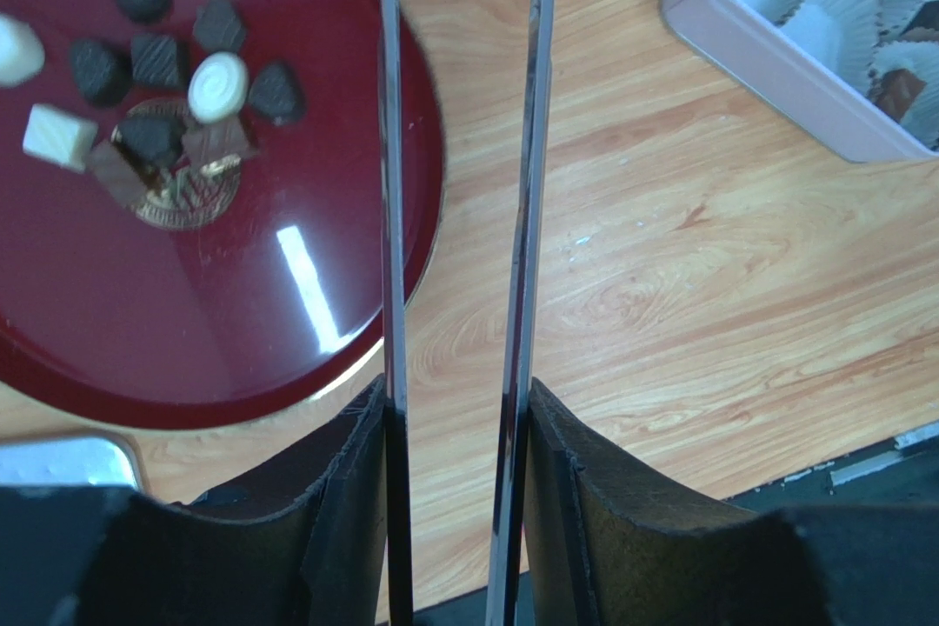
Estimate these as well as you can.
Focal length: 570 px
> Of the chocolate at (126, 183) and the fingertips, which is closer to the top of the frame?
The chocolate at (126, 183) is nearer the top of the frame than the fingertips.
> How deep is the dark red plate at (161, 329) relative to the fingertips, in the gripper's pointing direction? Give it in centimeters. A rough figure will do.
13 cm.
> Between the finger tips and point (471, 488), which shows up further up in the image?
The finger tips are further up in the image.
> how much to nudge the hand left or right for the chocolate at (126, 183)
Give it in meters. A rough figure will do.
0.18 m left or so.
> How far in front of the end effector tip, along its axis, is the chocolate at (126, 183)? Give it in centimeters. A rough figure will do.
17 cm ahead.
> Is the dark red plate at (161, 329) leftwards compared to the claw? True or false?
true
